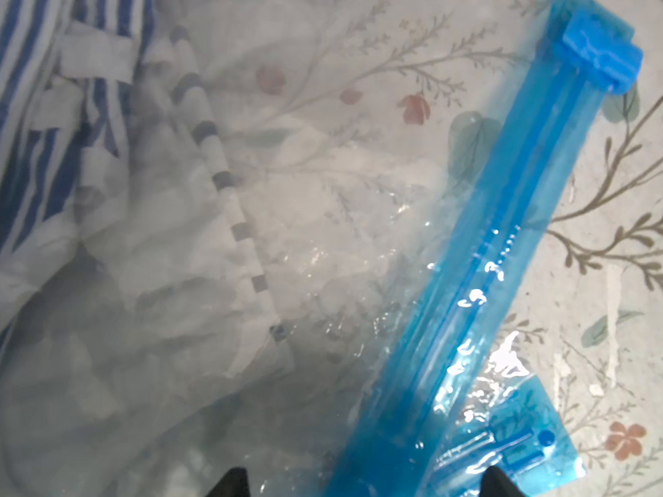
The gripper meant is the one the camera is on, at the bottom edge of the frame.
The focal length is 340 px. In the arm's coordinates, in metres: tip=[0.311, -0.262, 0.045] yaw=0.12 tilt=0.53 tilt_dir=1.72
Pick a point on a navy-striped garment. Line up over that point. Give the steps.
Navy-striped garment: pixel (5, 69)
Spot straight below the gripper: (363, 444)
Error right in the picture: about -0.119 m
Error up in the picture: about 0.122 m
Picture right, in the arm's axes = (cos(yaw), sin(yaw)) = (cos(0.12), sin(0.12)) = (0.993, 0.120)
Picture up, in the arm's axes = (-sin(yaw), cos(yaw)) = (-0.120, 0.993)
Move = error right * picture right + error up * picture up = -0.119 * (0.993, 0.120) + 0.122 * (-0.120, 0.993) = (-0.133, 0.107) m
Target = tip + move = (0.311, -0.262) + (-0.133, 0.107) = (0.178, -0.155) m
Distance to move = sqrt((-0.133)^2 + 0.107^2) = 0.171 m
Already lined up (within 0.02 m)? 0.171 >= 0.02, so no
